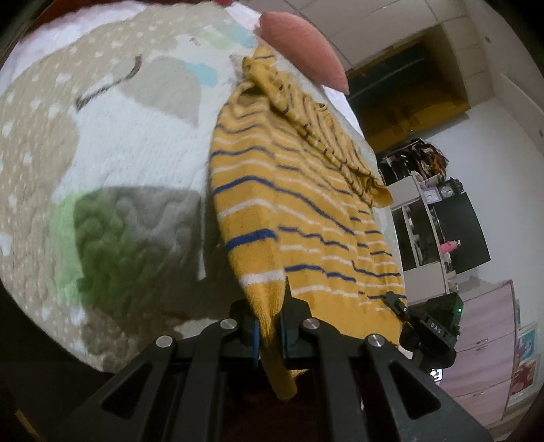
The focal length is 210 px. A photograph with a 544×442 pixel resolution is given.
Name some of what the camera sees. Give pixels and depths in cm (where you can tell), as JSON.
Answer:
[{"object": "bed", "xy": [112, 143], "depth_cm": 10.5}, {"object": "sweater", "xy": [292, 218]}, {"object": "pillow", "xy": [309, 50], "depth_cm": 49.2}]

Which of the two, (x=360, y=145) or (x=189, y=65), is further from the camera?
(x=360, y=145)

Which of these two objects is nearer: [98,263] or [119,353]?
[98,263]

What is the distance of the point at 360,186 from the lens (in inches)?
15.62

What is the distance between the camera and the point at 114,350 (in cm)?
12.1

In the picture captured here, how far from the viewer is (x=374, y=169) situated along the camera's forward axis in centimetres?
68.8

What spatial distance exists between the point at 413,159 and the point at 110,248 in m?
2.68

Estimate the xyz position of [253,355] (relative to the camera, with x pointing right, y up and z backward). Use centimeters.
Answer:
(-0.6, -4.7, -6.8)

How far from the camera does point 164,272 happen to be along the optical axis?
0.421 ft

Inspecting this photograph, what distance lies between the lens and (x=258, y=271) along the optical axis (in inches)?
4.07

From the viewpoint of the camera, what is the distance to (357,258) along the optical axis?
26.7 centimetres

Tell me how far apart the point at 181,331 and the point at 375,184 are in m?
0.45

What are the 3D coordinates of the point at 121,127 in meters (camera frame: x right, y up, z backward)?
(-0.107, 0.073, -0.111)

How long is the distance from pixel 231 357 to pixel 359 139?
832 mm

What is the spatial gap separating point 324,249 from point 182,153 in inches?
6.22

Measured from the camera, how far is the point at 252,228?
115 mm

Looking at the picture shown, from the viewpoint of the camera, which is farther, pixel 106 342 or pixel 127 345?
pixel 127 345

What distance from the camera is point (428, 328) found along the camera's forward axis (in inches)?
7.80
